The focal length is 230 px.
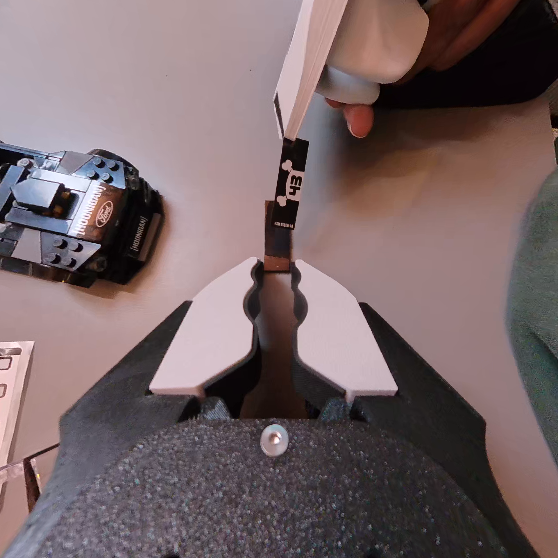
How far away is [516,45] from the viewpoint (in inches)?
6.67

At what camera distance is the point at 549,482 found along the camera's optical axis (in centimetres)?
12.4

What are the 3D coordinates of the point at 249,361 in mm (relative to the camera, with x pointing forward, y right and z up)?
(70, -9, -25)

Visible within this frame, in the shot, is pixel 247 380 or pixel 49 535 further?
pixel 247 380

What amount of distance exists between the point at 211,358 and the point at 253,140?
0.157 metres

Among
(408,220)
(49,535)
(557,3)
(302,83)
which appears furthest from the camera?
(557,3)

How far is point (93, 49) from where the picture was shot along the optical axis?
0.596ft

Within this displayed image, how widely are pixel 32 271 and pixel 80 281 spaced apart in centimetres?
2.1

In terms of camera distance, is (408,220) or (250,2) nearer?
(408,220)

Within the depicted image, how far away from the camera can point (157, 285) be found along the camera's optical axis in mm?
142

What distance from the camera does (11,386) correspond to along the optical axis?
0.408 ft

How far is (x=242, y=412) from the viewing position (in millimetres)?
128

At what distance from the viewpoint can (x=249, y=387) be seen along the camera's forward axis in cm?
7.4

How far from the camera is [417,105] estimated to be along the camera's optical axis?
17.7 cm

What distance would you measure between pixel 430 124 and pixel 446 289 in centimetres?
12.7

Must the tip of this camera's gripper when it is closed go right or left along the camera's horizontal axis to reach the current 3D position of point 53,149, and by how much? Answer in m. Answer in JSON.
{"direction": "left", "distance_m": 0.153}

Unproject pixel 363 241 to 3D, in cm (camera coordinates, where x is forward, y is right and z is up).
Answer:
(15.3, 5.5, 2.4)

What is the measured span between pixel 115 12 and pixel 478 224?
1.067 ft

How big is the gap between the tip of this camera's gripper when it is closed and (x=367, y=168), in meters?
0.097

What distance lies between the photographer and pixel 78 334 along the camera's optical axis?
134mm

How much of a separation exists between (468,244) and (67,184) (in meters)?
0.240

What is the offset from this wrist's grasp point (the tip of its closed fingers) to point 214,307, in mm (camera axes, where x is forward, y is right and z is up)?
(-53, -24, -20)

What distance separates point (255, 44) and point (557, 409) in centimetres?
32.1

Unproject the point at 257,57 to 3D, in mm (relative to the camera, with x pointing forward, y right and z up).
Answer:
(186, -17, 176)

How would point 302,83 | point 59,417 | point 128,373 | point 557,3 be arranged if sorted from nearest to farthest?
point 128,373, point 302,83, point 59,417, point 557,3

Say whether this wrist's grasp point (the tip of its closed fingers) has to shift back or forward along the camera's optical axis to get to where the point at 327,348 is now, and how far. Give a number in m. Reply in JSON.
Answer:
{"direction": "back", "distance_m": 0.069}

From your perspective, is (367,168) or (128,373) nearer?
(128,373)
